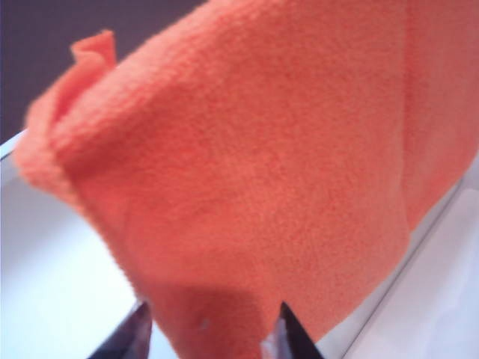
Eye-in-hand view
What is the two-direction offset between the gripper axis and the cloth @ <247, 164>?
It's 0.9 centimeters right and 3.4 centimeters up in the gripper's frame.
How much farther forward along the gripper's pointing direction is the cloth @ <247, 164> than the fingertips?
I'd say 2.6 centimeters.
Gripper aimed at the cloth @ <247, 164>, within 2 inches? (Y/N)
Y
